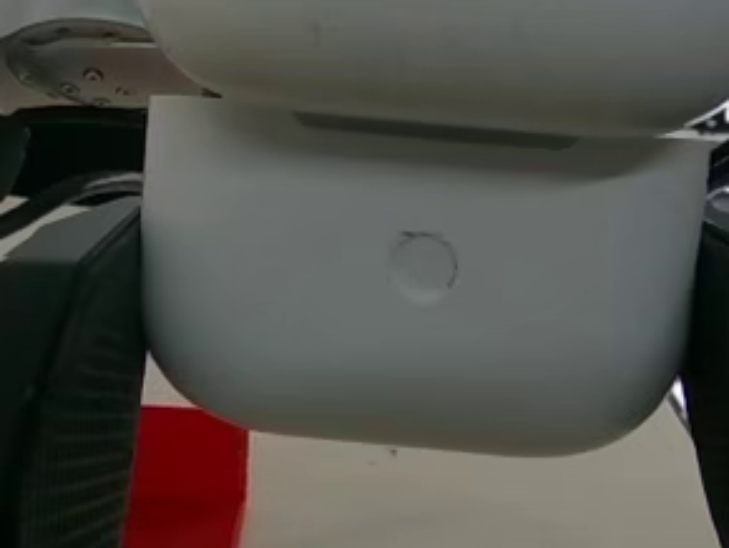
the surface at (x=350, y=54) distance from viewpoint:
0.08 meters.
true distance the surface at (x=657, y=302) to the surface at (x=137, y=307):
0.05 meters.
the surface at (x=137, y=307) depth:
0.09 meters.
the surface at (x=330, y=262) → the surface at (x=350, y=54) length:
0.02 meters.
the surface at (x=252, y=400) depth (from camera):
0.09 meters.
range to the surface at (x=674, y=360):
0.09 meters.
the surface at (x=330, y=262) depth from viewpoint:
0.09 meters.
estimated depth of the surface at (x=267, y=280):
0.09 meters.
